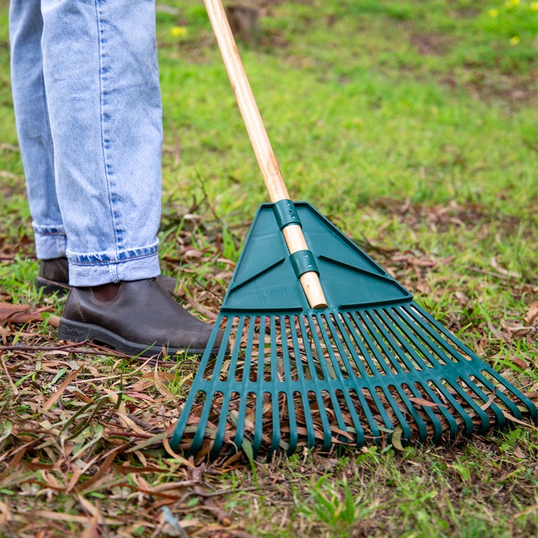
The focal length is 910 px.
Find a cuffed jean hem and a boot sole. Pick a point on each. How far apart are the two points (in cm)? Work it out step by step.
Cuffed jean hem: pixel (113, 267), depth ≈ 153.9 cm
Boot sole: pixel (117, 340), depth ≈ 156.3 cm
Difference across the image ≈ 12.6 cm
Depth difference = 156.3 − 153.9 = 2.4 cm
Total distance = √(difference across the image² + depth difference²) = √(12.6² + 2.4²) = 12.8 cm
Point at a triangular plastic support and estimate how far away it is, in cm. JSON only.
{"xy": [330, 257], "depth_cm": 154.0}
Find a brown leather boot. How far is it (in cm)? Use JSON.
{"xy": [134, 321], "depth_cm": 155.2}
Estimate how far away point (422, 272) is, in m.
1.977
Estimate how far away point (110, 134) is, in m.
1.504
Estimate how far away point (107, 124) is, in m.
1.501
